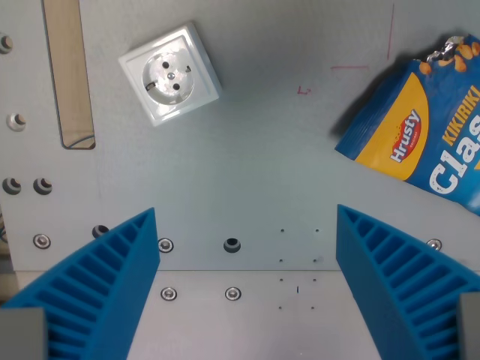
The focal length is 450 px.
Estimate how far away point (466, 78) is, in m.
0.39
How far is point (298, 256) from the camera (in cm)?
50.1
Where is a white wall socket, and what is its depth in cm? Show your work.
Location: (170, 74)
Endpoints: (154, 39), (189, 111)
Span in the image = √((189 − 154)² + (111 − 39)²) = 80 px
True span ≈ 6.3 cm
Depth = focal length × true span / span in the image = 450 × 6.3 / 80 = 35.4 cm
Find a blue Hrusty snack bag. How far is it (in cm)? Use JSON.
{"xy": [415, 133], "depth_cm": 40.3}
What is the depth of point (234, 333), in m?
0.54
